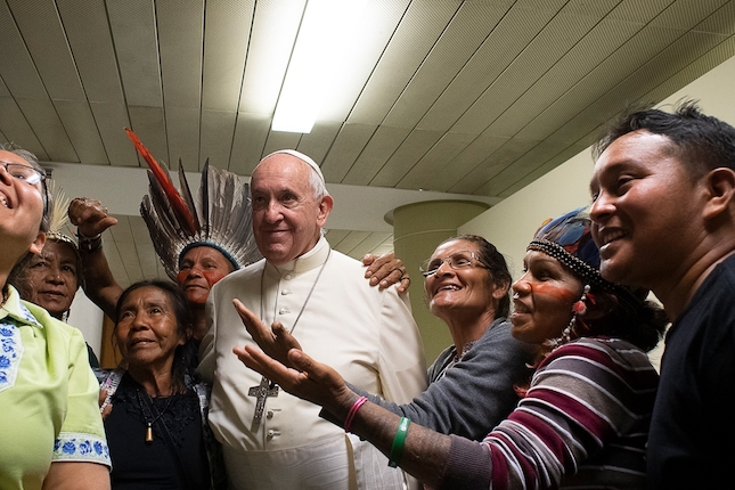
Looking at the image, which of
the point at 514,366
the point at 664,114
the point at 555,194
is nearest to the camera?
the point at 664,114

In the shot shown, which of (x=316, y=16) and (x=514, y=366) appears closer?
(x=514, y=366)

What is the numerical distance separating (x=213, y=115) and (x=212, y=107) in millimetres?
100

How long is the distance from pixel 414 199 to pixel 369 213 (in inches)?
17.2

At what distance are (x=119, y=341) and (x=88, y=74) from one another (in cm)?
203

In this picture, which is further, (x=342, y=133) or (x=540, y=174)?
(x=540, y=174)

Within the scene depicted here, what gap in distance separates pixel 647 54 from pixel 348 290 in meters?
2.46

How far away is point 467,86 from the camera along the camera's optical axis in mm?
3574

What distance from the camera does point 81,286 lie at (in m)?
2.16

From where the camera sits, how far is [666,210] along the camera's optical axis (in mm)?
1024

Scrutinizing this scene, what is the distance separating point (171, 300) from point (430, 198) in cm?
373

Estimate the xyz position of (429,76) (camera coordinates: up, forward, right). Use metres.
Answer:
(0.97, 3.44, 0.34)

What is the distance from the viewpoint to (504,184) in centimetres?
515

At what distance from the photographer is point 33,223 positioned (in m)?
1.01

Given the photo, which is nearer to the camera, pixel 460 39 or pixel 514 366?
pixel 514 366

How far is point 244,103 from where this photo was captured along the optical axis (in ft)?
11.8

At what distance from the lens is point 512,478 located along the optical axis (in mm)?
933

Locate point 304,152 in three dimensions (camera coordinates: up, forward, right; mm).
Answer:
(675, 4203, -466)

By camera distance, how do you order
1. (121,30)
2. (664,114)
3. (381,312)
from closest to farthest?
1. (664,114)
2. (381,312)
3. (121,30)

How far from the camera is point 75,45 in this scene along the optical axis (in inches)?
114

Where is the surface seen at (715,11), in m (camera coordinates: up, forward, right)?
(1.12, 3.06, 1.65)

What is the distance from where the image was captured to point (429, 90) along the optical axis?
3588 millimetres

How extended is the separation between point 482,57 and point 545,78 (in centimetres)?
47
